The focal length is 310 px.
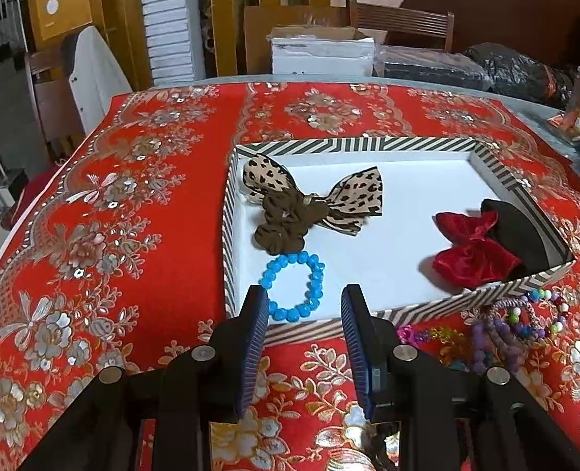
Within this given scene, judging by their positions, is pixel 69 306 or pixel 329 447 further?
pixel 69 306

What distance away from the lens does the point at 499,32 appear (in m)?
0.850

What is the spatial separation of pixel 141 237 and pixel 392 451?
11.61 inches

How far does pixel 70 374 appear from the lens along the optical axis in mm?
194

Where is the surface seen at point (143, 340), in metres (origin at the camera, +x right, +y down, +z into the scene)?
(-0.118, 0.086, 0.223)

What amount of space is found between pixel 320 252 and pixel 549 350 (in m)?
0.238

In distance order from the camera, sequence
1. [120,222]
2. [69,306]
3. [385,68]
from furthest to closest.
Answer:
[385,68] → [120,222] → [69,306]

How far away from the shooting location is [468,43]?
2.974 feet

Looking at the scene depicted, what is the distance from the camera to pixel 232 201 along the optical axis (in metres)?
0.296

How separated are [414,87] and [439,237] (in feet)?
1.420

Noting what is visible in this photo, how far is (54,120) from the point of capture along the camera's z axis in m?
0.944

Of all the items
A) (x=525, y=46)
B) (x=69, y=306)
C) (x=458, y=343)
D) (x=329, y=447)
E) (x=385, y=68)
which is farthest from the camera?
(x=525, y=46)

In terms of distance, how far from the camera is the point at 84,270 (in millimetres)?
269

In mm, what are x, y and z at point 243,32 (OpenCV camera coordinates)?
(-184, -751, 981)

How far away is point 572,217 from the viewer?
0.307 m

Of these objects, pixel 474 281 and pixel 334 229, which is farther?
pixel 334 229

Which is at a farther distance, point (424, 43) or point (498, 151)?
point (424, 43)

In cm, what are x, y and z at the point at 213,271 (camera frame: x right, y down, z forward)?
(-6.8, 3.3, 27.2)

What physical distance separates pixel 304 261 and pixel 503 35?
131.9cm

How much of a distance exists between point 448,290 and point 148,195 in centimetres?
33.8

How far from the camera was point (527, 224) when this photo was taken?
25.1 centimetres

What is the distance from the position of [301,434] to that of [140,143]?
0.448 meters

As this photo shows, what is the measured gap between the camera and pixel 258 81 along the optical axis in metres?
0.614
